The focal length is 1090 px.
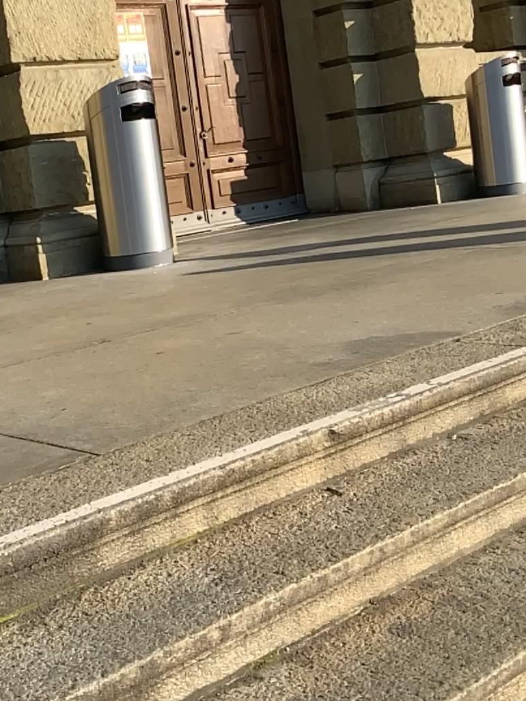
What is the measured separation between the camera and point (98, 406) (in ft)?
9.70

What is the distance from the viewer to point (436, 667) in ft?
6.63

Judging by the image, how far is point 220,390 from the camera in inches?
119

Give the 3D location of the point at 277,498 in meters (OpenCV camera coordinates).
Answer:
(0.03, 0.33, 2.48)

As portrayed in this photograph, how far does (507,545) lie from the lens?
2.48 m

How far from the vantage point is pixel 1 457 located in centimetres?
255

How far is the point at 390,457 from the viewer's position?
272 centimetres

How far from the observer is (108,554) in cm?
221

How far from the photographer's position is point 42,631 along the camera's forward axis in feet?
6.39

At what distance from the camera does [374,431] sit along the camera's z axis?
2800mm
